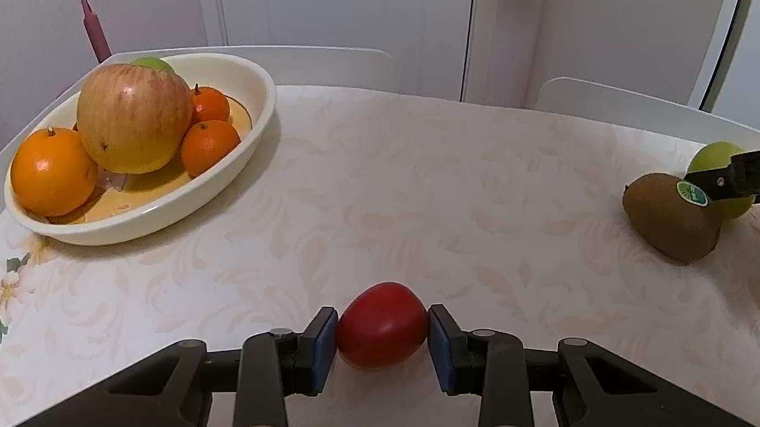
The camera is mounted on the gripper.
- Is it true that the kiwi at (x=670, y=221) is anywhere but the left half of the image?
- Yes
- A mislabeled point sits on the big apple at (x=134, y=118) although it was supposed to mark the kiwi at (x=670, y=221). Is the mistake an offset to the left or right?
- Left
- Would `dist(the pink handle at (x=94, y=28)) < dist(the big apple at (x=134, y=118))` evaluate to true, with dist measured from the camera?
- No
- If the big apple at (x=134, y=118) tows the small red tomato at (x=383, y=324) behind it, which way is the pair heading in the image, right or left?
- Left
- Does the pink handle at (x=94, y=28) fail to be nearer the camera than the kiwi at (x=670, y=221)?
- Yes
